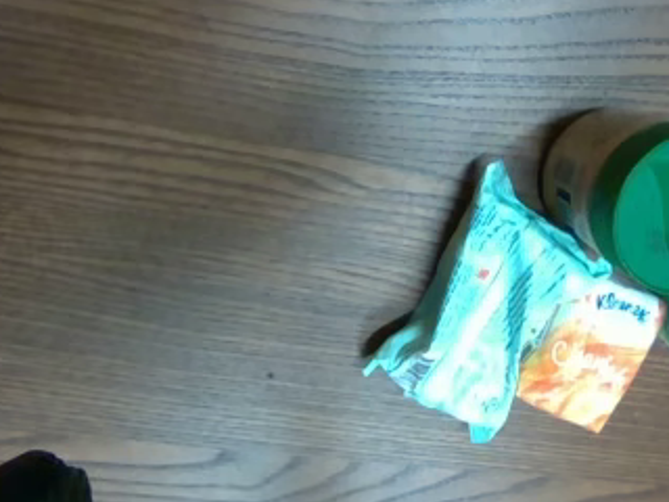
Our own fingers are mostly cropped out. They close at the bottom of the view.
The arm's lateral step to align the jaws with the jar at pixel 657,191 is 95 millimetres right.
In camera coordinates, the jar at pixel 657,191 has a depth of 254 millimetres.
